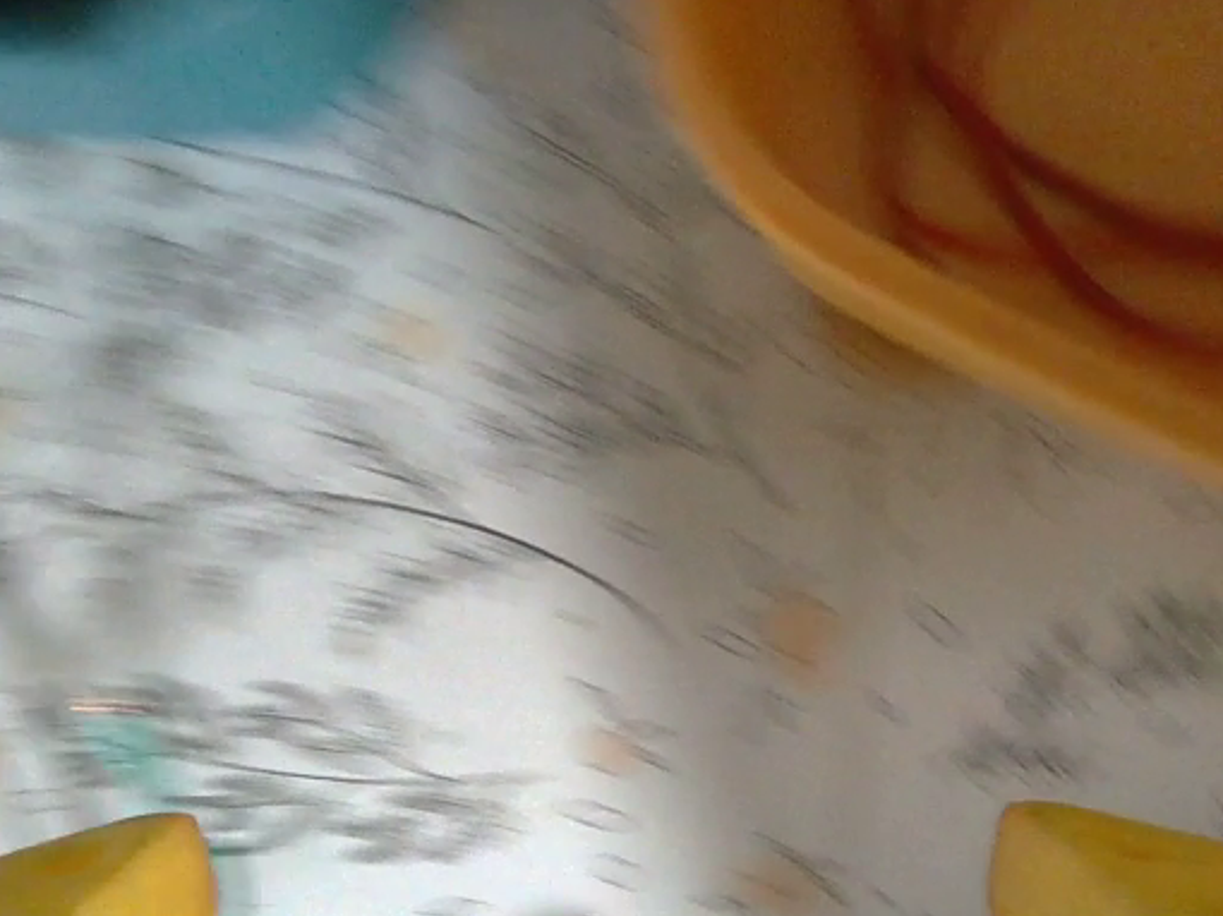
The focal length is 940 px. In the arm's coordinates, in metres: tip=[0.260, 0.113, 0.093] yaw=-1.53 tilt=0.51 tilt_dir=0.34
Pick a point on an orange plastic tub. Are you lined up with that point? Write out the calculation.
Orange plastic tub: at (1171, 58)
Going straight down, the gripper lands at: (667, 712)
Offset right in the picture ≈ 0.090 m
Offset up in the picture ≈ 0.113 m
Picture right, in the arm's axes = (cos(yaw), sin(yaw)) = (cos(-1.53), sin(-1.53)) = (0.041, -0.999)
Picture up, in the arm's axes = (-sin(yaw), cos(yaw)) = (0.999, 0.041)
Move = offset right × picture right + offset up × picture up = 0.090 × (0.041, -0.999) + 0.113 × (0.999, 0.041) = (0.117, -0.085) m
Goal = tip + move = (0.260, 0.113) + (0.117, -0.085) = (0.377, 0.028) m
Distance to move = √(0.117² + (-0.085)²) = 0.145 m
Lined up (within 0.02 m)? 0.145 ≥ 0.02, so no
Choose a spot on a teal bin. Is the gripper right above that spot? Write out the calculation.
Teal bin: at (238, 39)
Going straight down, the gripper lands at: (667, 712)
Offset right in the picture ≈ -0.054 m
Offset up in the picture ≈ 0.104 m
Picture right, in the arm's axes = (cos(yaw), sin(yaw)) = (cos(-1.53), sin(-1.53)) = (0.041, -0.999)
Picture up, in the arm's axes = (-sin(yaw), cos(yaw)) = (0.999, 0.041)
Move = offset right × picture right + offset up × picture up = -0.054 × (0.041, -0.999) + 0.104 × (0.999, 0.041) = (0.102, 0.058) m
Goal = tip + move = (0.260, 0.113) + (0.102, 0.058) = (0.362, 0.171) m
Distance to move = √(0.102² + 0.058²) = 0.117 m
Lined up (within 0.02 m)? 0.117 ≥ 0.02, so no
